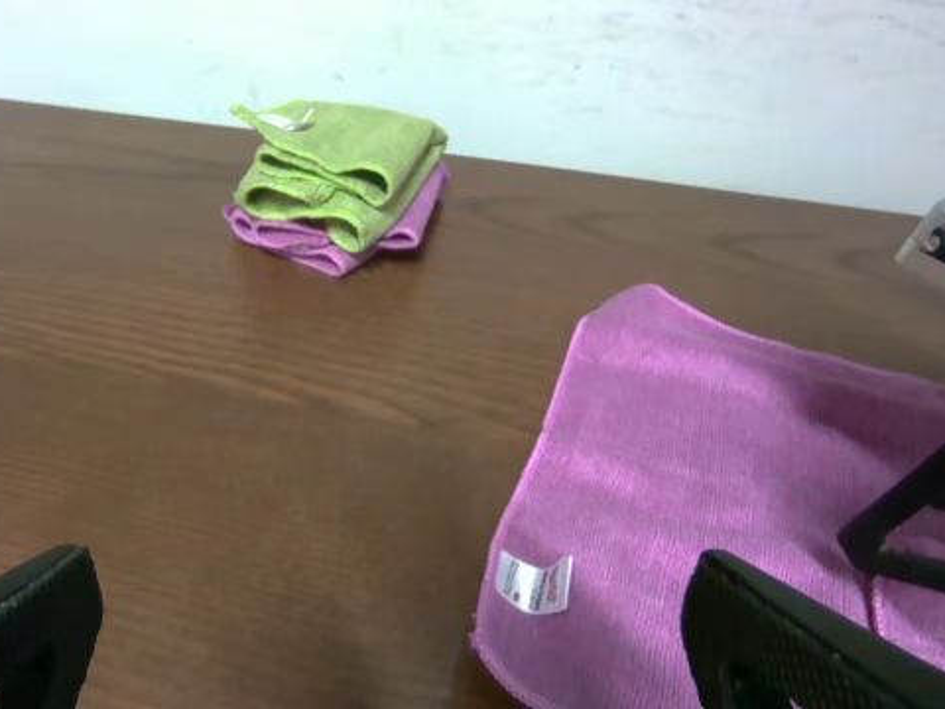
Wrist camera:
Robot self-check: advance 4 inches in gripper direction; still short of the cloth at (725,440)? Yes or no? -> Yes
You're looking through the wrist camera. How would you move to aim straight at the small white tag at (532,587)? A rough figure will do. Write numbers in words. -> Right two inches, down five inches
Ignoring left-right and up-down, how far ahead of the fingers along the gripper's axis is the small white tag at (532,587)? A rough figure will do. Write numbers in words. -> Five inches
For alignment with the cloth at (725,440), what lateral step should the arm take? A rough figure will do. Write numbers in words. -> Right seven inches
